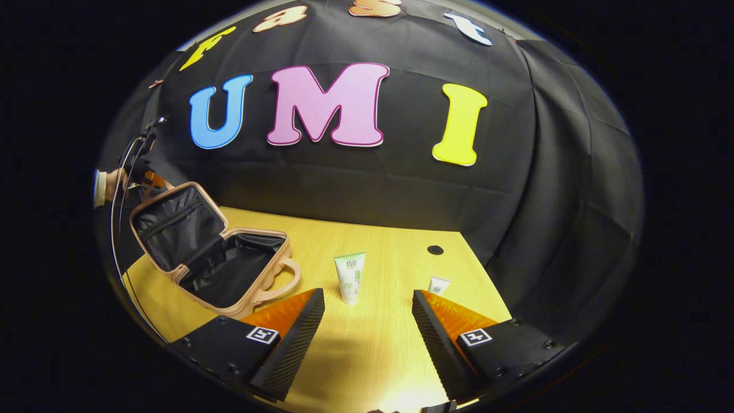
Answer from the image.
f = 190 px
How do the white-and-green tube at 350,278 and the spot at pixel 257,125 compare, which is closer to the camera?

the white-and-green tube at 350,278

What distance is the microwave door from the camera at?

The camera can't see the microwave door from here.

Is the spot at pixel 499,141 set back farther from the camera than the smaller white tube?

yep

In this image, is the yellow wooden table at 371,345 over 200 mm away from the camera?

yep

Can you tell how far the spot at pixel 244,252 is from the camera?

449 mm

How much distance separates the camera from the spot at pixel 303,224?

646 mm

Can you see a pink suitcase?

yep

